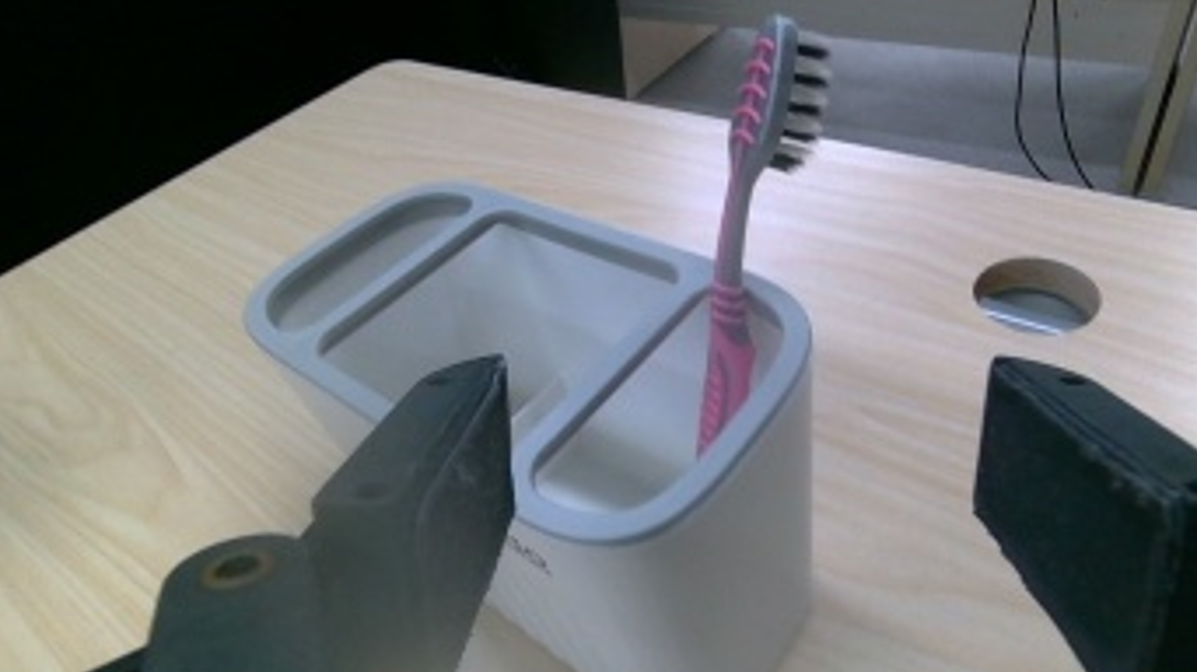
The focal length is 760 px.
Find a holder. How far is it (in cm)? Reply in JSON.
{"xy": [638, 547], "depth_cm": 13.6}
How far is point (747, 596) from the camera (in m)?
0.18
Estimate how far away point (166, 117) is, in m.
1.02
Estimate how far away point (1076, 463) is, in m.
0.08
